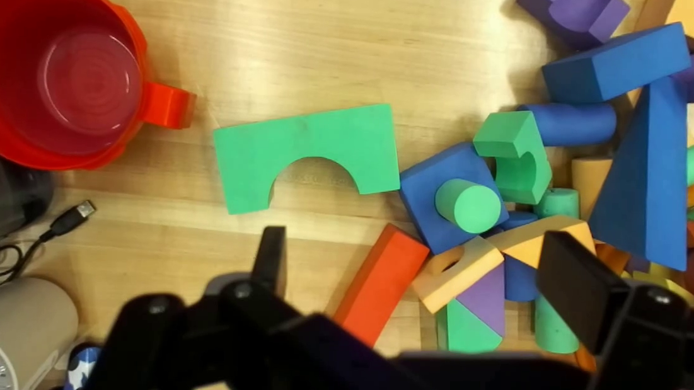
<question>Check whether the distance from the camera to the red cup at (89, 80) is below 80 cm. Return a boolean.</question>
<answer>True</answer>
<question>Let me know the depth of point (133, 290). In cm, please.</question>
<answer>43.4 cm.</answer>
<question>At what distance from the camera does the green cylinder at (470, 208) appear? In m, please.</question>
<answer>0.363 m.</answer>
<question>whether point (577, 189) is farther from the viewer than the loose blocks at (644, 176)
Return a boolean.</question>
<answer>True</answer>
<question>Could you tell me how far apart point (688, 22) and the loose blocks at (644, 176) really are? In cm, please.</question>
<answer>14.0 cm.</answer>
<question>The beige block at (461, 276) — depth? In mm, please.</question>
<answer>384 mm.</answer>
